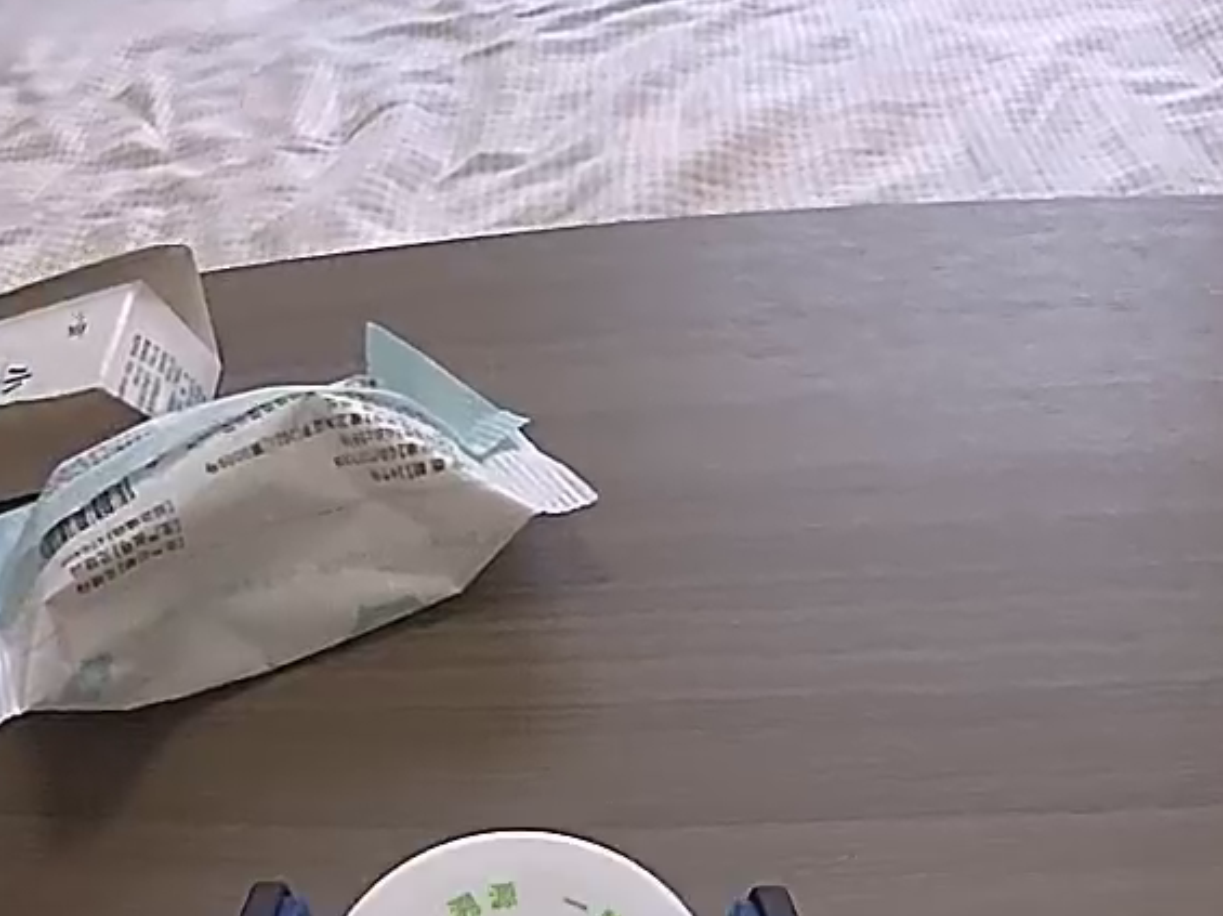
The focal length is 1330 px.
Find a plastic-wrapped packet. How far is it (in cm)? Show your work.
Position in the image: (221, 540)
Endpoints: (193, 409), (296, 660)
Apparent span = √((296 − 193)² + (660 − 409)²) = 271 px
Real span ≈ 4.5 cm
Depth = focal length × real span ÷ apparent span = 1330 × 4.5 ÷ 271 = 22.1 cm
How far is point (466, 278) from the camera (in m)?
0.295
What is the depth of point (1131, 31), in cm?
52.8
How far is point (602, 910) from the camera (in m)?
0.118
